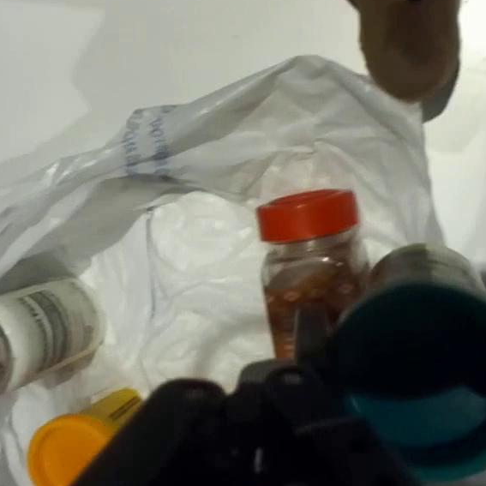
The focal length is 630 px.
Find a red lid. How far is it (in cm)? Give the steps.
Location: (310, 214)
Edge pixels: (258, 224), (357, 206)
Apparent size = √((357 - 258)² + (224 - 206)²) = 101 px
Physical size ≈ 4.3 cm
Distance = focal length · physical size / apparent size = 630 · 4.3 / 101 = 26.8 cm
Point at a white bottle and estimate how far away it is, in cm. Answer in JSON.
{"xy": [13, 334], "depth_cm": 27.8}
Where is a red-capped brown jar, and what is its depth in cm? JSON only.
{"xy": [315, 264], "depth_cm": 26.1}
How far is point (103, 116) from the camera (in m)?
0.32
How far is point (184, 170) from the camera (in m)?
0.27
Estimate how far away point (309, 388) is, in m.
0.12
